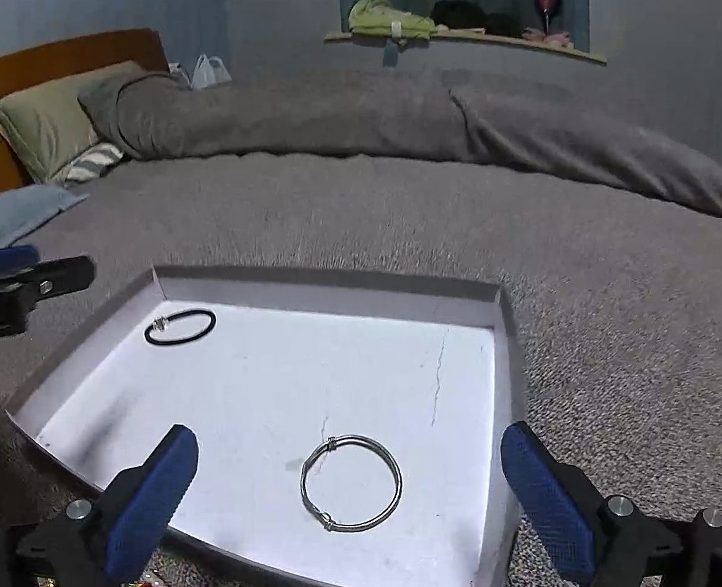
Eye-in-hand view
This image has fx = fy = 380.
Of the shallow white tray at (506,352) and the spot at (185,581), which is a longer way from the camera?
shallow white tray at (506,352)
I'd like to know how much farther the spot at (193,174) is than the spot at (340,491) from where the camera is. Give it in centimetres. Digits only.
52.1
The spot at (82,509) and the spot at (98,381): which one is nearer to the camera?
spot at (82,509)
camera to the spot at (464,357) distance pls
Give it in centimetres. Digits only.
22.6
Give the depth of the spot at (383,297) relative to the camera. Give it in centimetres. Digits only.
25.9
Give an estimate of the distance between the spot at (340,491) and the shallow white tray at (506,352). Give it in centimetres. Digits only.
11.7
The spot at (464,357) is how far from the spot at (193,174)? Give it in centimetres. Digits only.
66.3
